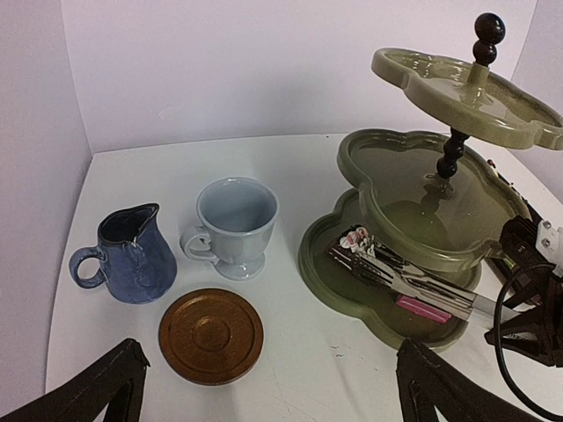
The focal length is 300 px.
If the arm jogs its gripper a bit to the left in the camera image, does that move it away from or toward the dark-blue cup?
A: away from
B: toward
B: toward
Viewing the camera frame correctly, on which side of the gripper is the dark-blue cup, left or right?
A: right
B: left
B: left
